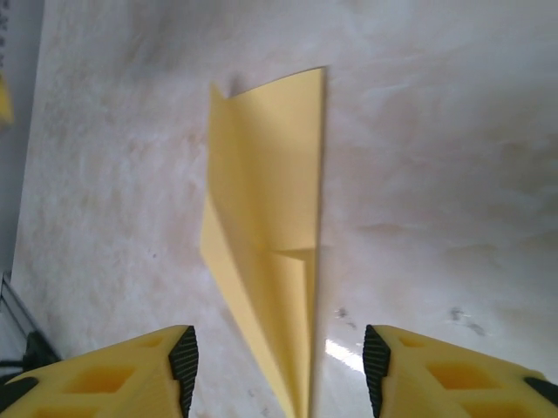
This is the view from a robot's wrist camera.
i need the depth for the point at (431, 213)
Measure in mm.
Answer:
144mm
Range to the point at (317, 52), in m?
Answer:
0.187m
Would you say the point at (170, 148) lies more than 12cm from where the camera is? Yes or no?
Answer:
Yes
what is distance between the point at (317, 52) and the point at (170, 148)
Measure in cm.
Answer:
14.7cm
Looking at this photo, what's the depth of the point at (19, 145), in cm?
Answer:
58.1cm
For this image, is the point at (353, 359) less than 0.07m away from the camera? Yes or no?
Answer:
No
